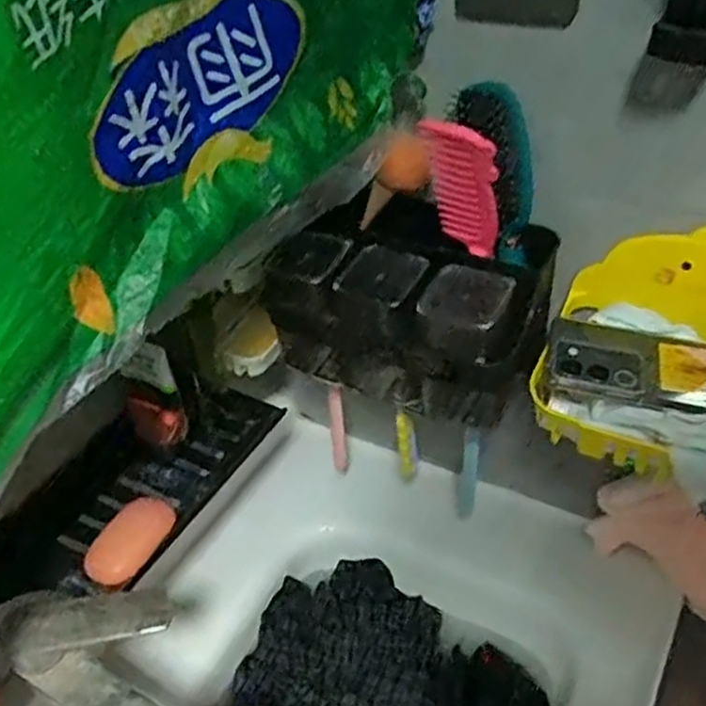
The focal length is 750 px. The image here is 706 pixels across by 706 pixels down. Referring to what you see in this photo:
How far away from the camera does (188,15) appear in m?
0.435

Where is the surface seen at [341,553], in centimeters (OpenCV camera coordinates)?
(-1.3, 21.6, 80.6)

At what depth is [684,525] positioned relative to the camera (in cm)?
65.9

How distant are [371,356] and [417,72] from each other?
21.9 cm

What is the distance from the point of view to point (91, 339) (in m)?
0.437

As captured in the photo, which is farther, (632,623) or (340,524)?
(340,524)

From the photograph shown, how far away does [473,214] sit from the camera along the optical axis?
565mm

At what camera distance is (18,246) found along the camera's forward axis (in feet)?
1.208

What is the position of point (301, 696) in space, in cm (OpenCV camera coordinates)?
(-4.7, 31.6, 68.4)

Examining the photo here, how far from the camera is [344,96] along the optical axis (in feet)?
1.739

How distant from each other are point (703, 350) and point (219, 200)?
1.239ft

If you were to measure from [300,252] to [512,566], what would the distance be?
0.380m

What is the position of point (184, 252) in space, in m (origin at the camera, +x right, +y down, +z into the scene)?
(-0.104, -0.062, 0.473)

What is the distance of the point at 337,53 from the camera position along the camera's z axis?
51.5cm

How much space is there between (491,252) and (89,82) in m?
0.321

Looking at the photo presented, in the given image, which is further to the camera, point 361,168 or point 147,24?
point 361,168

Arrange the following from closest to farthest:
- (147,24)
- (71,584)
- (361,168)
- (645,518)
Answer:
1. (147,24)
2. (361,168)
3. (71,584)
4. (645,518)

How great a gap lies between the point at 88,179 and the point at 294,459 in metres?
0.521

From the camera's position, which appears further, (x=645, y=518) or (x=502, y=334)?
(x=645, y=518)

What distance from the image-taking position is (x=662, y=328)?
59.2 centimetres

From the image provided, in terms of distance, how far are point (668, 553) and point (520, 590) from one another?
146 mm

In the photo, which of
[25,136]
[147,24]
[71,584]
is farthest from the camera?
[71,584]

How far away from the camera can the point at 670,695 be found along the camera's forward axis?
713 millimetres
